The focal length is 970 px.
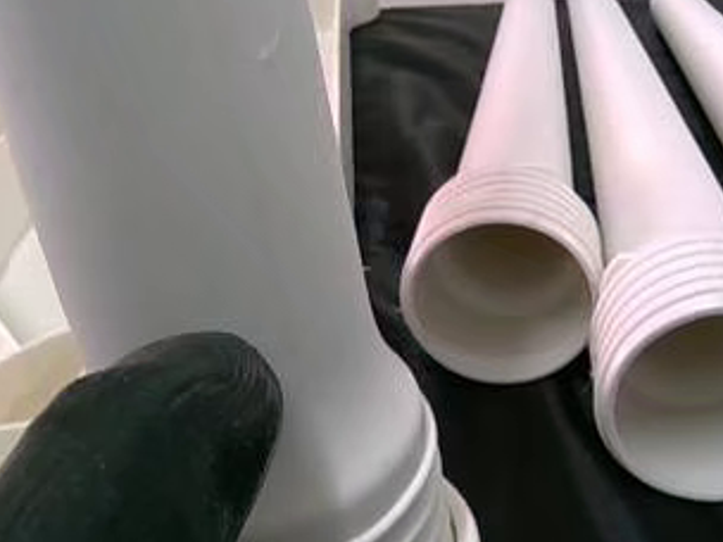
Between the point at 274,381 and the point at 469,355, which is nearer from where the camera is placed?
the point at 274,381

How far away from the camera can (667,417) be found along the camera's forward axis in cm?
21.9

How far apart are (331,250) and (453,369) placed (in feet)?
0.470

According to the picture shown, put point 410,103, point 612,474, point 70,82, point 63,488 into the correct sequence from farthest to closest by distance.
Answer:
point 410,103 > point 612,474 > point 70,82 > point 63,488

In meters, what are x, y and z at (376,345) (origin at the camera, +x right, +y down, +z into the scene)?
(0.002, 0.010, 0.131)

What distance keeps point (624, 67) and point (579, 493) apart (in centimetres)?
22.5

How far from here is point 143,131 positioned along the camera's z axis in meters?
0.100

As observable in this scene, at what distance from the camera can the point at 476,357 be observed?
0.846 feet

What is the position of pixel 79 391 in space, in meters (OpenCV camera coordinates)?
(-0.023, 0.010, 0.082)

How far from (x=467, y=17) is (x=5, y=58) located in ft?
1.817

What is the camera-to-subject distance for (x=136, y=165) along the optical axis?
0.333 ft

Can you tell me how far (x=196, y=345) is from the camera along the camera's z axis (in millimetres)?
94

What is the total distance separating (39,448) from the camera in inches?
2.91

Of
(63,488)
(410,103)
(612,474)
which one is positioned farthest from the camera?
(410,103)

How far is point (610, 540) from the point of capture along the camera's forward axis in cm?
19.7

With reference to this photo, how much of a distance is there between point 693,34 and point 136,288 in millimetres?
391

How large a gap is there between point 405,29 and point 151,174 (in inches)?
21.07

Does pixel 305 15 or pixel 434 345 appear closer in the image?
pixel 305 15

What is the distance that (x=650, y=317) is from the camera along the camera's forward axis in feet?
0.626

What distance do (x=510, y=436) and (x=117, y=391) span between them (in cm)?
16.7

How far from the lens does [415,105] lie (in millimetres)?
465

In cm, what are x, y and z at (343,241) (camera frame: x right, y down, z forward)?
(-0.2, -0.4, 12.0)

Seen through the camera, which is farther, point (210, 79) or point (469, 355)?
point (469, 355)
